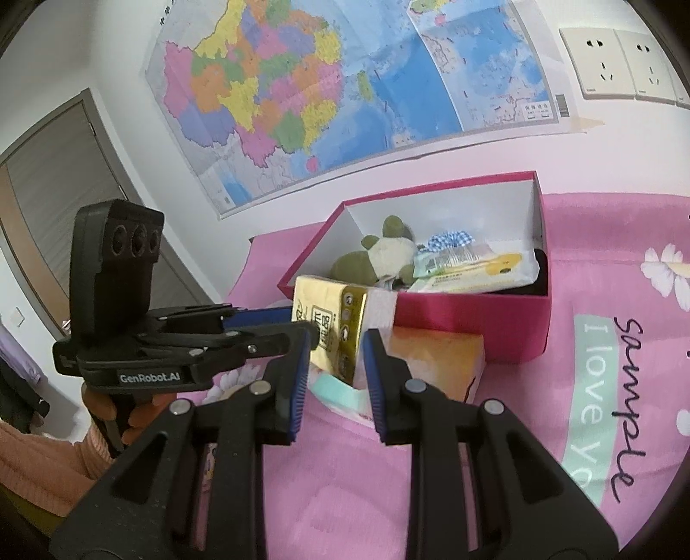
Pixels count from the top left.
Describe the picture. Two black grippers are at a yellow pack in front of an open box holding a plush toy and packets, on a pink floral cloth below a wall map.
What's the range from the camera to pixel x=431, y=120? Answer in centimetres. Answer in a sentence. Pixel x=431, y=120 has a depth from the camera of 29.1 cm.
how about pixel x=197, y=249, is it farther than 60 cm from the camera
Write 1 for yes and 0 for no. 1
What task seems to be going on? Handling a yellow pack with grippers
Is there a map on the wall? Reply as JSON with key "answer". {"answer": "yes"}
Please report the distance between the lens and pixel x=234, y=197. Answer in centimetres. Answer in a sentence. The camera sees pixel x=234, y=197 at a depth of 69.5 cm.
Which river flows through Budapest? The Danube
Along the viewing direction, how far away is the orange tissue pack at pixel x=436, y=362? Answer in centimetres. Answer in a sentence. From the lens, the orange tissue pack at pixel x=436, y=362 is about 17.9 cm away.
